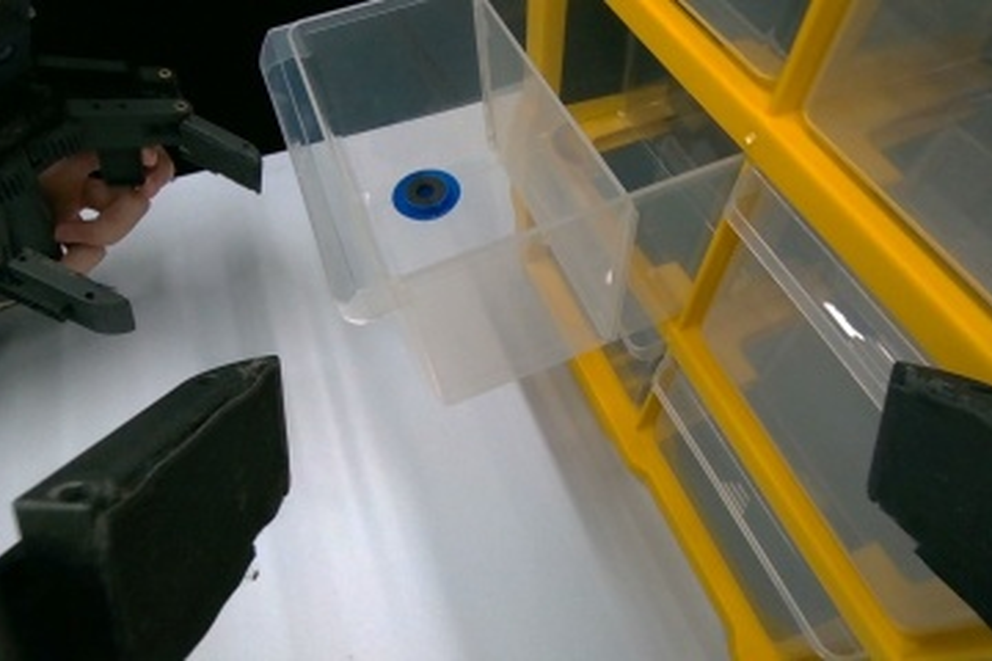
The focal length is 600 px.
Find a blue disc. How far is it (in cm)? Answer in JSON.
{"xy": [425, 194], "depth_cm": 25.4}
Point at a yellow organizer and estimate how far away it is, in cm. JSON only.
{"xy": [836, 285], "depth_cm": 14.1}
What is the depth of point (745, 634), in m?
0.26
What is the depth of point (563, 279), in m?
0.17
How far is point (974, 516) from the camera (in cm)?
7.1
